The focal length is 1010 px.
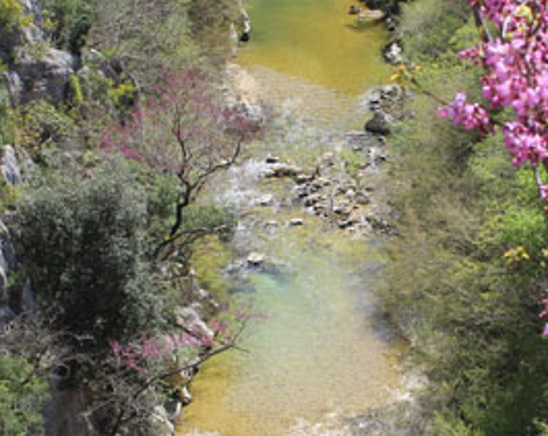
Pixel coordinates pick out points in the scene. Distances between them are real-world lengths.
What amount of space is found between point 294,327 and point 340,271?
2.17m

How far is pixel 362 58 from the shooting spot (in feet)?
108

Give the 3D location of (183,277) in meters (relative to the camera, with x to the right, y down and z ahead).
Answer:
(-1.97, 1.30, 22.24)

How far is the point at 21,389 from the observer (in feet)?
50.4

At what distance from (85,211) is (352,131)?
42.5 ft

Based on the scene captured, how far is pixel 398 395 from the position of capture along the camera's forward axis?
789 inches

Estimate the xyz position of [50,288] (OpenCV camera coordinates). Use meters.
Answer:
(-3.82, 1.20, 17.62)

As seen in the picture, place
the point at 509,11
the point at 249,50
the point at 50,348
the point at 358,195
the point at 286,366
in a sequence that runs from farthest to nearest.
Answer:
the point at 249,50 → the point at 358,195 → the point at 286,366 → the point at 50,348 → the point at 509,11

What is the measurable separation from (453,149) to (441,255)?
3.86 meters

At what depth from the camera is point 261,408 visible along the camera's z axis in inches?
787

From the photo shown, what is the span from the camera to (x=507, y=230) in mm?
16436

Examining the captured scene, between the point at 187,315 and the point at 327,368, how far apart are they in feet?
10.6

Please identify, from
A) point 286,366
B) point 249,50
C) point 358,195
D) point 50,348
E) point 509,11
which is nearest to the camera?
point 509,11

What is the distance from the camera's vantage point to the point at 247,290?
23.1 metres

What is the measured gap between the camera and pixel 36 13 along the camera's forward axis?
21430 millimetres

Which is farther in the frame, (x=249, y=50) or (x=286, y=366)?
(x=249, y=50)

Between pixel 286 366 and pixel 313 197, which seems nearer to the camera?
pixel 286 366

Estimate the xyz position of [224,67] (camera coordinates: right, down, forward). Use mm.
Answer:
(-1534, -4704, 31460)

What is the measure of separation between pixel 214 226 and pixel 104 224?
150 inches

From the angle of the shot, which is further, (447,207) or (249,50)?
(249,50)

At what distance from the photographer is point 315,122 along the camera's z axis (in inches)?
1157

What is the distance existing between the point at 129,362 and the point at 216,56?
52.6 feet

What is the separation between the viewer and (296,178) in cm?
2691
